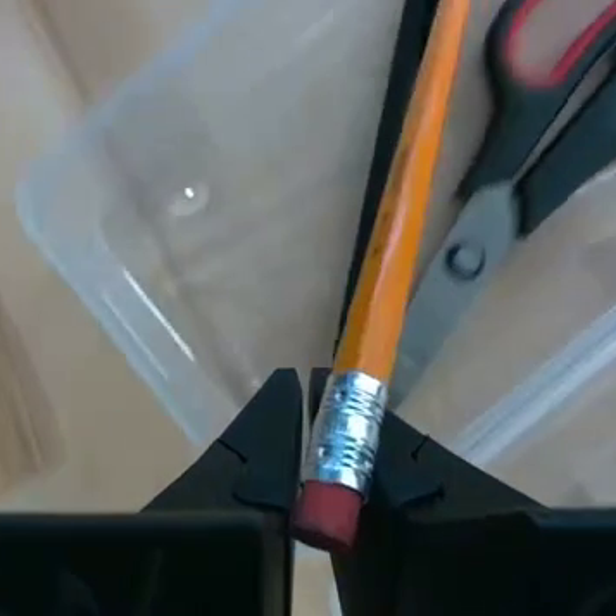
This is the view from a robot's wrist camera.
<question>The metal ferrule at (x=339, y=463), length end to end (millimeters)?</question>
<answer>15 millimeters</answer>
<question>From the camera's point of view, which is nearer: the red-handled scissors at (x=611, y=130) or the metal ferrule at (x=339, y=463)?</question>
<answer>the metal ferrule</answer>
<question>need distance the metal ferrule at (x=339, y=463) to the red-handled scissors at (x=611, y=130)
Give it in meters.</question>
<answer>0.15 meters</answer>
